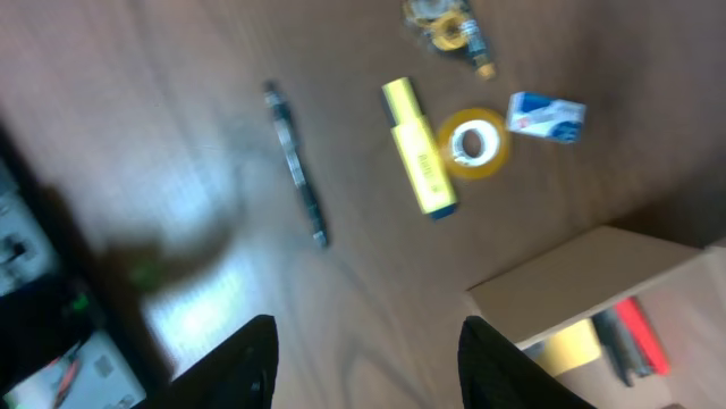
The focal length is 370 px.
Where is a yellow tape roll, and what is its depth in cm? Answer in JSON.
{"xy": [480, 120], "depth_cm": 28.9}
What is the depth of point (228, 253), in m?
0.316
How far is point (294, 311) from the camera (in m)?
0.324
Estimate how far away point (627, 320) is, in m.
0.304
